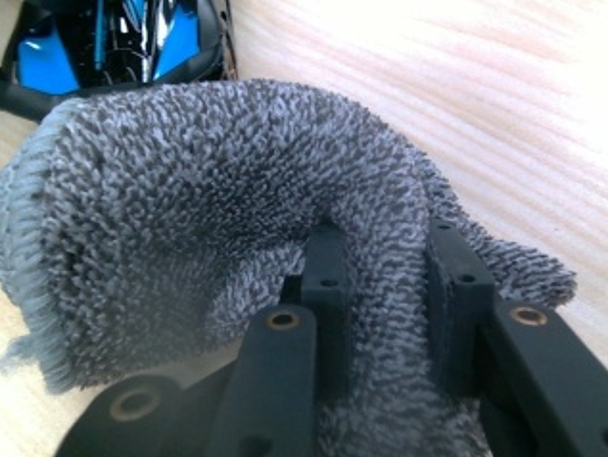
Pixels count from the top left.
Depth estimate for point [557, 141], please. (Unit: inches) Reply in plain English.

It's roughly 5.3 inches from the lens.

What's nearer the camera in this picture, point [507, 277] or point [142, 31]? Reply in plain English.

Looks like point [507, 277].

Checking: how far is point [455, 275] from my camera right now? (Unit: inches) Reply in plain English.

Looks like 2.8 inches.

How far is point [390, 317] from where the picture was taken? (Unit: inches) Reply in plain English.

That's 3.2 inches.

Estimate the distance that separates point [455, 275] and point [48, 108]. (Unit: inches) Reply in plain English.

Looks like 4.2 inches.

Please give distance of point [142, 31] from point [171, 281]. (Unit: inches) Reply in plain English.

3.2 inches

